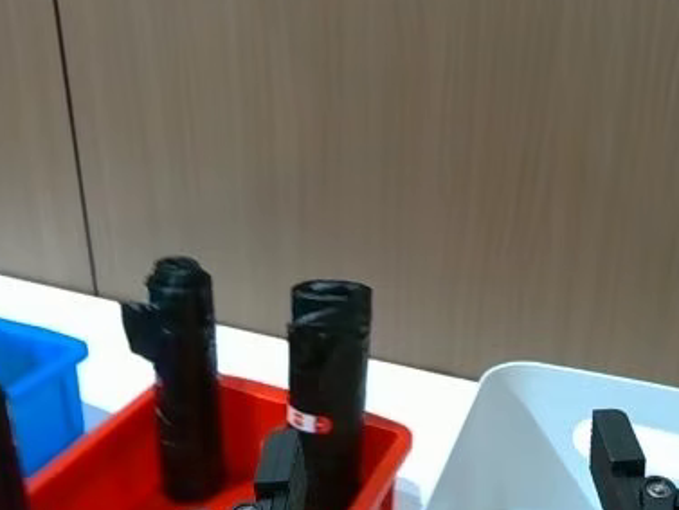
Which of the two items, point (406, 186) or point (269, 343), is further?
point (269, 343)

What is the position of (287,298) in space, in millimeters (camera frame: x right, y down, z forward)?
(-46, 39, 665)

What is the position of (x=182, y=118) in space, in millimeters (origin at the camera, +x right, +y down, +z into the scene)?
(-135, -121, 638)

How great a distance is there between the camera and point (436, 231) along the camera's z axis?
0.58 m

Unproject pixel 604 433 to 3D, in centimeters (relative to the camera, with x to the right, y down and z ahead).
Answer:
(5.6, 3.8, 14.6)

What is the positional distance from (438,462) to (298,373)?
17.5 cm

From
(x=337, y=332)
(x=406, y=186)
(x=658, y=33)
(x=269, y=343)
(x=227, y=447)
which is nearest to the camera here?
(x=337, y=332)

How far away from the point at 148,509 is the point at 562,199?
357mm

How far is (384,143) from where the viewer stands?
0.57 m

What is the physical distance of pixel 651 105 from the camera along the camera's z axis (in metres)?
0.47

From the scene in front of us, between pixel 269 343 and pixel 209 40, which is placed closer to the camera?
pixel 209 40

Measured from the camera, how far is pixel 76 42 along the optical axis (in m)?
0.65

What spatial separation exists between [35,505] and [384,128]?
34.3 cm

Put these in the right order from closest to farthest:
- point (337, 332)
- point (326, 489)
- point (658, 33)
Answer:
point (337, 332), point (326, 489), point (658, 33)

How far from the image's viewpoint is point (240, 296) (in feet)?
2.25

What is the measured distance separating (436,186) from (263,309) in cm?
21.6

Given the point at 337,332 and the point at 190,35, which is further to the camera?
the point at 190,35

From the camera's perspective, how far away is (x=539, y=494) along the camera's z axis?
17.43 inches

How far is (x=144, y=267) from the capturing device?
2.368 feet

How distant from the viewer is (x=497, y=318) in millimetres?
583

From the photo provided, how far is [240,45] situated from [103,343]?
0.30 m

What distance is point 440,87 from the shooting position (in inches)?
20.83

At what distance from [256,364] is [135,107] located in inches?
9.98
